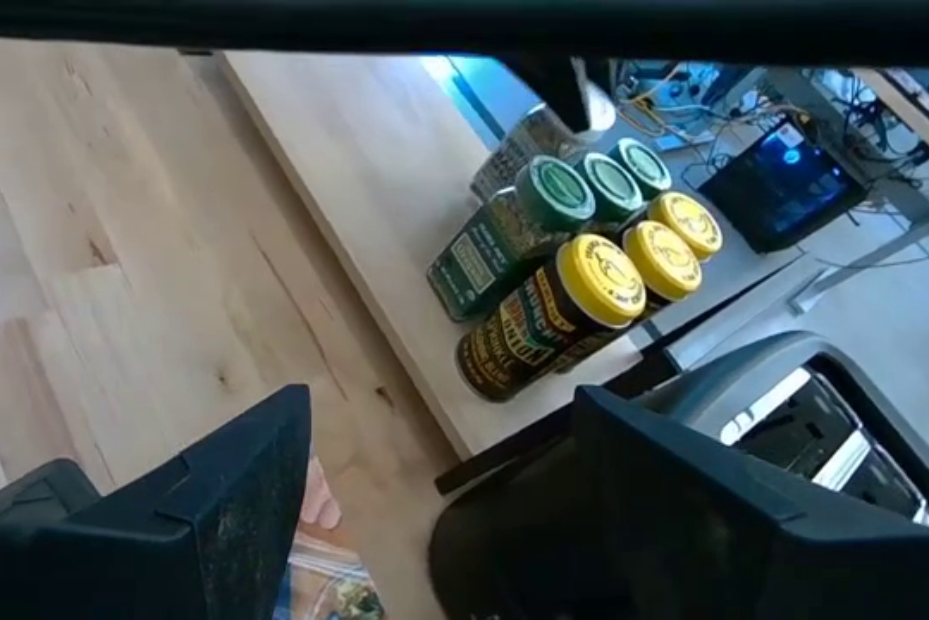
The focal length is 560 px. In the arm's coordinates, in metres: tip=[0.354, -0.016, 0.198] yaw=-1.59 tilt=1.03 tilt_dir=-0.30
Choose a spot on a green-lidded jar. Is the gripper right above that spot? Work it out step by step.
Green-lidded jar: pixel (532, 216)
Going straight down, the gripper lands at: (228, 581)
Error right in the picture ≈ 0.108 m
Error up in the picture ≈ 0.165 m
Picture right, in the arm's axes = (cos(yaw), sin(yaw)) = (cos(-1.59), sin(-1.59)) = (-0.019, -1.000)
Picture up, in the arm's axes = (-sin(yaw), cos(yaw)) = (1.000, -0.019)
Move = error right × picture right + error up × picture up = 0.108 × (-0.019, -1.000) + 0.165 × (1.000, -0.019) = (0.163, -0.111) m
New position = tip + move = (0.354, -0.016) + (0.163, -0.111) = (0.517, -0.127) m
Length of the move = √(0.163² + (-0.111)²) = 0.197 m
Lined up (within 0.02 m)? 0.197 ≥ 0.02, so no
